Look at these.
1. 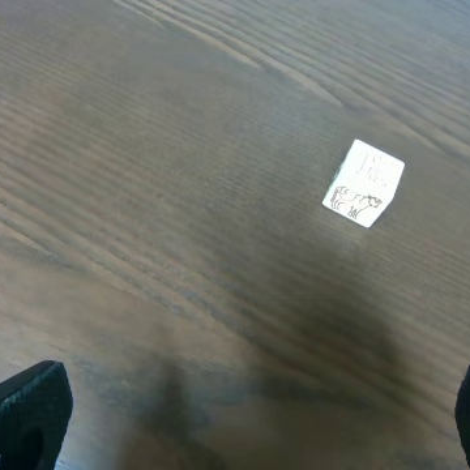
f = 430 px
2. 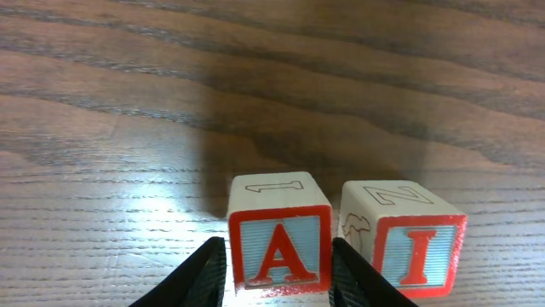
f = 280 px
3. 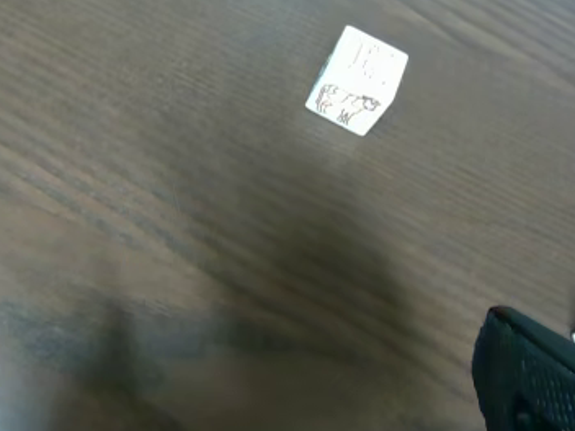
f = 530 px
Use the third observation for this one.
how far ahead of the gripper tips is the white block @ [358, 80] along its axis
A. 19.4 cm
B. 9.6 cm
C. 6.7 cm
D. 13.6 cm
D
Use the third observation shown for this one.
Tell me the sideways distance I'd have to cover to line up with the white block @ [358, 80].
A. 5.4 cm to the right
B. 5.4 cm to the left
A
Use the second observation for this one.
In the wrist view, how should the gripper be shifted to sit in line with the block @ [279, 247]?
0.2 cm to the right, then 1.2 cm up
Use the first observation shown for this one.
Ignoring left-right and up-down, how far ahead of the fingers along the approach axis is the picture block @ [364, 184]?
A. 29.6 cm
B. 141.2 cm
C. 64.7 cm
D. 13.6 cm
D
